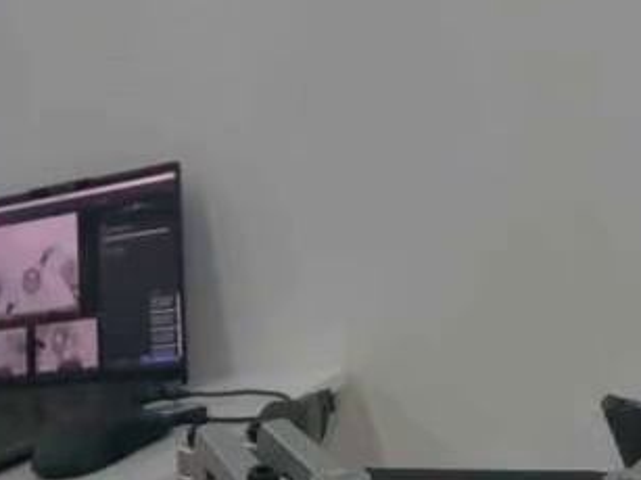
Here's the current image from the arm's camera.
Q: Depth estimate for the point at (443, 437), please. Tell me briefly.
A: Estimated at 0.727 metres.
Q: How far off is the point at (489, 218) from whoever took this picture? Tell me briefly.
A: Looks like 0.696 metres.
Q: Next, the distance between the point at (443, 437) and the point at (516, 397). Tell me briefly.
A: Best guess: 0.094 metres.
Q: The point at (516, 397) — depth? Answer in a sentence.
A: It's about 0.687 metres away.
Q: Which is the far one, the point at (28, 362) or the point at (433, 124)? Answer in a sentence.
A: The point at (28, 362) is the farther one.
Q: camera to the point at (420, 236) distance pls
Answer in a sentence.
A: It's 0.732 metres away.
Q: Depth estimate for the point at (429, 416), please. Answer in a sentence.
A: The camera is 0.734 metres from the point at (429, 416).
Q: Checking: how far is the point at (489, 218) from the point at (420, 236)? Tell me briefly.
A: approx 0.079 metres
